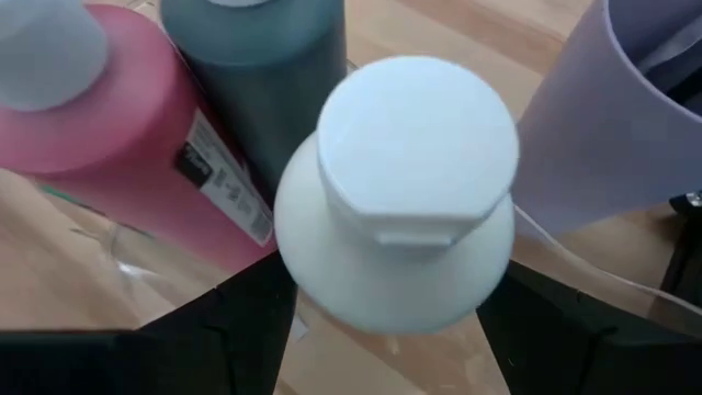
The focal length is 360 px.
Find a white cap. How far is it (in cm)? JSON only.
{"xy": [418, 182], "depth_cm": 4.9}
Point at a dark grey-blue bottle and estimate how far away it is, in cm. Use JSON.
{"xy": [261, 47], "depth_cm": 8.7}
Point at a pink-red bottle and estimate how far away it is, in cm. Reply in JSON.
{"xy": [111, 136], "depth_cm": 8.0}
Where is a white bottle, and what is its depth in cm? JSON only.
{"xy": [396, 213], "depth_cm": 4.8}
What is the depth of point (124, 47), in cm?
8.4
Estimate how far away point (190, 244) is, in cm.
14.4
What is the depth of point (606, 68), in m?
0.108
